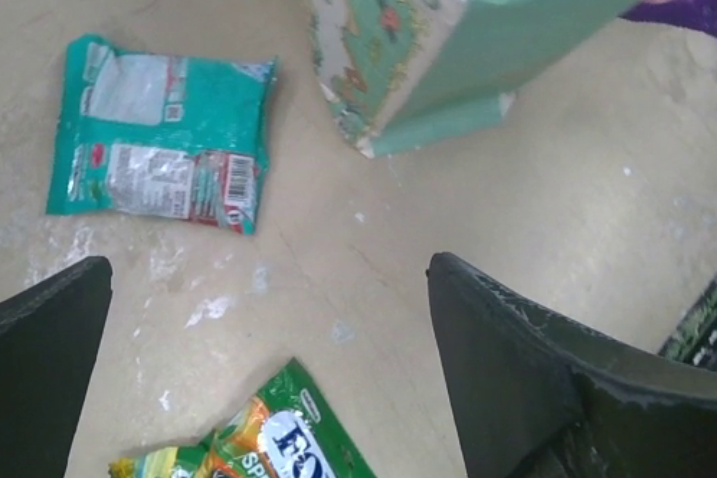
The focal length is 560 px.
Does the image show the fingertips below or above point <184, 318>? above
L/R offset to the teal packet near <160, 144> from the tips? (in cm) left: 8.8 centimeters
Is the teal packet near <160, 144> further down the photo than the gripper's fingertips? no
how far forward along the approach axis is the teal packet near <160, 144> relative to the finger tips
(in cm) 19.9 centimeters
